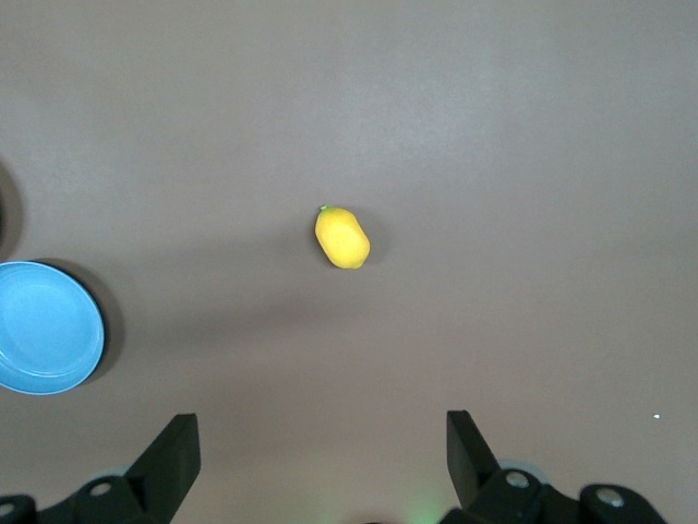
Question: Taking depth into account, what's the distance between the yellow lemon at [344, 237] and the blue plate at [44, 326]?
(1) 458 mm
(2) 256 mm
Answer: 1

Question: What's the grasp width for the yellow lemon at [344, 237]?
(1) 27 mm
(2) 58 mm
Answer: 2

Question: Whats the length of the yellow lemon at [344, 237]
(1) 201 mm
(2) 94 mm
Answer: 2

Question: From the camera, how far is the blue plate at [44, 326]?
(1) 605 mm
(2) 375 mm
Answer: 1

